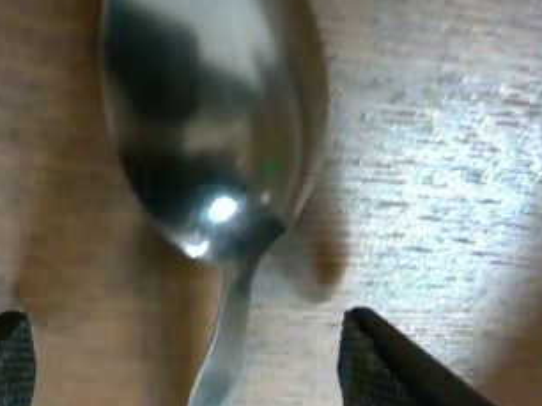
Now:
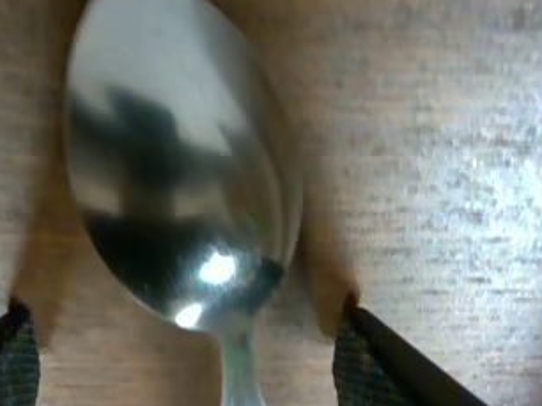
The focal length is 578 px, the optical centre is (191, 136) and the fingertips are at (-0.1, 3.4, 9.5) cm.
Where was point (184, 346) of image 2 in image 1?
[165, 289]
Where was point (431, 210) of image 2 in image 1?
[435, 165]
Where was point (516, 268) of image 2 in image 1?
[500, 231]
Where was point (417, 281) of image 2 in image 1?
[406, 236]
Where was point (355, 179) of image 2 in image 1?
[368, 126]
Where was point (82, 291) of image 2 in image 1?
[66, 223]
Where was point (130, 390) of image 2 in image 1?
[100, 332]
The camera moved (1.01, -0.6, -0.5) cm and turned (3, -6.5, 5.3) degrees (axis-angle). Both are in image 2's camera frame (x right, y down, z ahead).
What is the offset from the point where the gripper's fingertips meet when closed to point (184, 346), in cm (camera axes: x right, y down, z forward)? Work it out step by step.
Match in image 1: (165, 289)
Lens distortion: small
Without the rotation = (165, 289) rotated by (-3, 6.5, -5.3) degrees = (247, 321)
Disparity in x = 247 - 184 = 63 px
Pixels from centre = 247 - 191 = 56 px
Depth = (focal length · move right - pixels from centre · move ahead) / disparity = (578 · 1.01 - 56 · (-0.5)) / 63 = (583.78 - (-28)) / 63 = 611.78 / 63 = 9.7 cm
Right of the camera = (x - centre x) · depth / focal length = (184 - 191) · 9.7 / 578 = -0.1 cm
Down from the camera = (y - centre y) · depth / focal length = (346 - 136) · 9.7 / 578 = 3.5 cm
From the fingertips = (right, down, depth) - fingertips = (-0.1, 3.5, 9.7) - (-0.1, 3.4, 9.5) = (0.0, 0.1, 0.2) cm
Between the fingers? yes
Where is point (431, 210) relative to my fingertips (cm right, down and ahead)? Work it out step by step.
Match in image 1: (435, 165)
Lens distortion: small
Without the rotation = (435, 165) rotated by (-3, 6.5, -5.3) degrees = (521, 171)
Disparity in x = 521 - 431 = 90 px
Pixels from centre = 521 - 191 = 330 px
Depth = (focal length · move right - pixels from centre · move ahead) / disparity = (578 · 1.01 - 330 · (-0.5)) / 90 = (583.78 - (-165)) / 90 = 748.78 / 90 = 8.3 cm
Right of the camera = (x - centre x) · depth / focal length = (431 - 191) · 8.3 / 578 = 3.4 cm
Down from the camera = (y - centre y) · depth / focal length = (210 - 136) · 8.3 / 578 = 1.1 cm
From the fingertips = (right, down, depth) - fingertips = (3.4, 1.1, 8.3) - (-0.1, 3.4, 9.5) = (3.5, -2.3, -1.2) cm
Between the fingers? no
